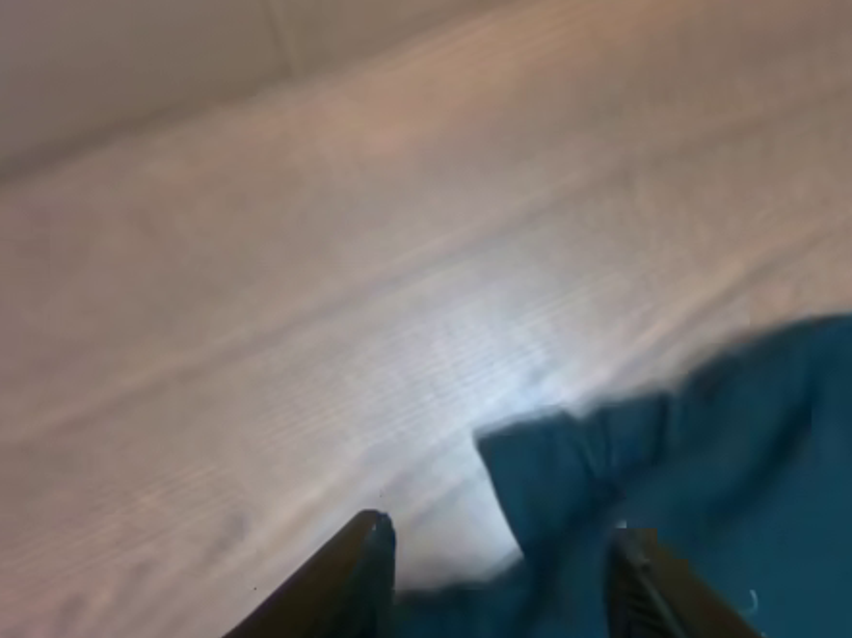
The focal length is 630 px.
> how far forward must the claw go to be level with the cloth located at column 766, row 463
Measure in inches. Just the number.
8.3
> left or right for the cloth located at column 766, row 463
right
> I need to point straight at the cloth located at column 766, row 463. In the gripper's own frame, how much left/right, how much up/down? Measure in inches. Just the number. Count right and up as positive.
5.8, -6.1
